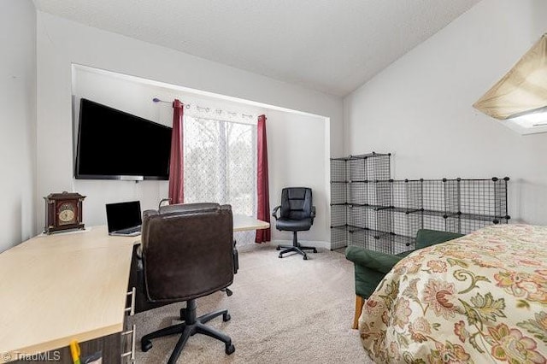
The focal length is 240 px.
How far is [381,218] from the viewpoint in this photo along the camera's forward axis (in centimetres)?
363

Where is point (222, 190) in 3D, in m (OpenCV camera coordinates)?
(-0.81, 0.13, 3.86)

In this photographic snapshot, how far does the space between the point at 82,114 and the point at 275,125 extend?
2863 mm

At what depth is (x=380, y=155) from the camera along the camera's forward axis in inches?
140

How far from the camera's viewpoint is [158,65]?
7.95 feet

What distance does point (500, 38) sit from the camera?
2461 millimetres

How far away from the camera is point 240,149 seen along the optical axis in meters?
4.05

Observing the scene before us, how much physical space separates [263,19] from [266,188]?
2.48 metres

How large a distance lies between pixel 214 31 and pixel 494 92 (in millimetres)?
2584

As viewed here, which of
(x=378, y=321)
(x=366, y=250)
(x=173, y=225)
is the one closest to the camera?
(x=378, y=321)

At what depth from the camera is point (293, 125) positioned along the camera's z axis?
4320 millimetres

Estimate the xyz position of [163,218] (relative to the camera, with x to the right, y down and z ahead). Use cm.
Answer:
(-64, 21, 141)

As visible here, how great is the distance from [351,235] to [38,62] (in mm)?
4274

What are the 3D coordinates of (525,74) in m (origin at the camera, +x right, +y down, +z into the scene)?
(1.85, -0.79, 1.78)

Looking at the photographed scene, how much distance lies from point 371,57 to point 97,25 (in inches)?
119

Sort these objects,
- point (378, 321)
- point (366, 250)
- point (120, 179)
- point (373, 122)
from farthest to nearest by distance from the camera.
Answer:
point (373, 122), point (120, 179), point (366, 250), point (378, 321)

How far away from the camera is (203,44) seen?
2498mm

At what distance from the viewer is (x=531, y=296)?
28.9 inches

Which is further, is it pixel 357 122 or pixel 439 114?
pixel 357 122

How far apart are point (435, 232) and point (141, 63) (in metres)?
3.23

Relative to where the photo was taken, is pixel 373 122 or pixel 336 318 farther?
pixel 373 122

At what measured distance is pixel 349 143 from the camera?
4129mm

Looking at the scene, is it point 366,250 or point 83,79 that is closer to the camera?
point 366,250
